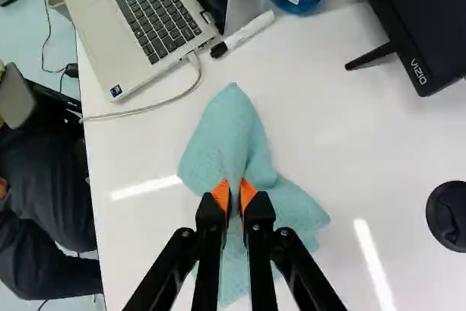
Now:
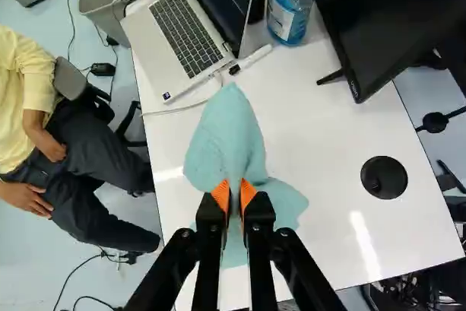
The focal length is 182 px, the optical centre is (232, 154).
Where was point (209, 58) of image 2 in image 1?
[181, 35]
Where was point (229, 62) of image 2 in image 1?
[210, 39]
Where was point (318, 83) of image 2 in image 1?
[347, 67]
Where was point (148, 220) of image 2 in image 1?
hidden
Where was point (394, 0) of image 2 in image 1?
out of view
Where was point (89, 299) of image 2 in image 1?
out of view
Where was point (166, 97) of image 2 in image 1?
[115, 93]
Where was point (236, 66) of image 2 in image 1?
[222, 45]
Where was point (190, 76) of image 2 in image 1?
[152, 61]
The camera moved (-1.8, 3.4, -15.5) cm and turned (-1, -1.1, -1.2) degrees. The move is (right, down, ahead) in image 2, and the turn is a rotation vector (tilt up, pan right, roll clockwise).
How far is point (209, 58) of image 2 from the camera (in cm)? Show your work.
Match in image 1: (181, 35)
Lens distortion: small
Corrected for the turn = (181, 35) rotated by (1, 1.1, 1.2) degrees = (187, 30)
Parallax in y = 30 - 58 = -28 px
Pixels from centre = 30 - 154 = -124 px
Depth = (focal length * move down - pixels from centre * move ahead) / parallax = (182 * 3.4 - (-124) * (-15.5)) / (-28) = (618.8 - 1922) / (-28) = -1303.2 / (-28) = 46.5 cm
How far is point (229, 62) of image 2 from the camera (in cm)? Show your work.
Match in image 1: (210, 39)
Lens distortion: small
Corrected for the turn = (210, 39) rotated by (1, 1.1, 1.2) degrees = (216, 34)
Parallax in y = 34 - 62 = -28 px
Pixels from centre = 34 - 154 = -120 px
Depth = (focal length * move down - pixels from centre * move ahead) / parallax = (182 * 3.4 - (-120) * (-15.5)) / (-28) = (618.8 - 1860) / (-28) = -1241.2 / (-28) = 44.3 cm
